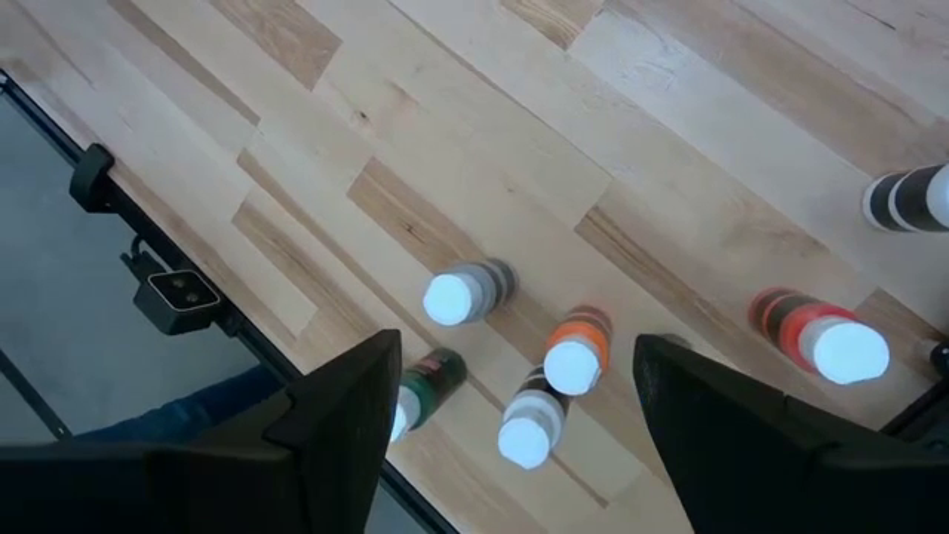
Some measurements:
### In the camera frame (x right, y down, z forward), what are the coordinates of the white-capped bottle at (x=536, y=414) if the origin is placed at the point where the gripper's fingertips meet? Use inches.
[0.8, 2.3, 5.6]

